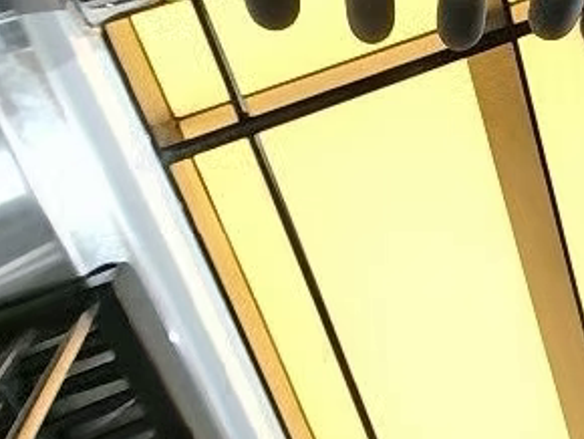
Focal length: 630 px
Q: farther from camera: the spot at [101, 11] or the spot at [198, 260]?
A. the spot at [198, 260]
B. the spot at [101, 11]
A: A
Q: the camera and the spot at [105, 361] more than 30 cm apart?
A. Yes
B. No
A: A
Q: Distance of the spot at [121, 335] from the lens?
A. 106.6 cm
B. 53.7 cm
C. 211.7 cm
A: B
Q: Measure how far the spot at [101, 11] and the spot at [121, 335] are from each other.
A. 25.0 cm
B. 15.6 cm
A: A
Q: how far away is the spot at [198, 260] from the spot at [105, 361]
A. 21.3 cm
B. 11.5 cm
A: B
